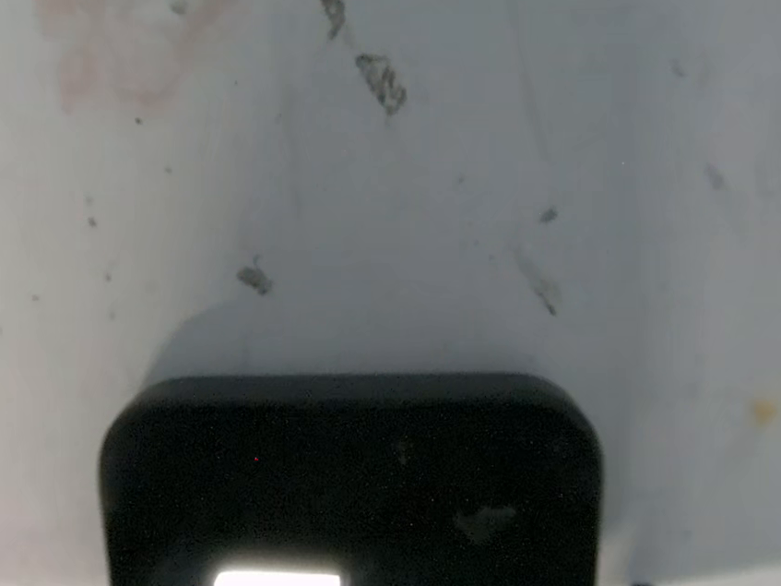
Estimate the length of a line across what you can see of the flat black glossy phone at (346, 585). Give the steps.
Real size ≈ 7.3 cm
Opposite edges: (111, 585), (593, 585)
Size in the image = 593 - 111 = 482 px
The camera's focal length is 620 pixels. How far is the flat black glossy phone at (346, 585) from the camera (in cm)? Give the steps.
Distance = focal length × real size / size in the image = 620 × 7.3 / 482 = 9.4 cm
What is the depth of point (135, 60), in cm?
8.8
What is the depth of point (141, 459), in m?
0.09
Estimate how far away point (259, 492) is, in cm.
9.1
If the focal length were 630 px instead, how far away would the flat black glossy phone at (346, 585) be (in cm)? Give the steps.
Distance = focal length × real size / size in the image = 630 × 7.3 / 482 = 9.5 cm
